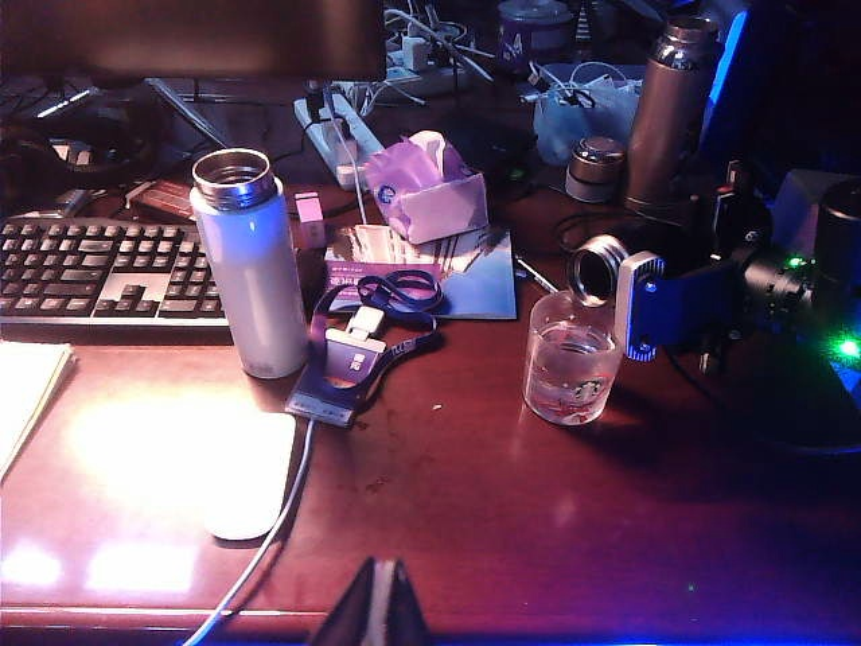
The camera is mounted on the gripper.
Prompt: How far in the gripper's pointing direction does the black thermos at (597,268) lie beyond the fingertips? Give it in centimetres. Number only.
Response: 34.6

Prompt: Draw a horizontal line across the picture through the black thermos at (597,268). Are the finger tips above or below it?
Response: below

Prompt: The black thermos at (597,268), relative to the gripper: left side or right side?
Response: right

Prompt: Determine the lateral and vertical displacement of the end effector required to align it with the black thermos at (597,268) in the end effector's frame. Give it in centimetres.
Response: right: 12.0, down: 10.1

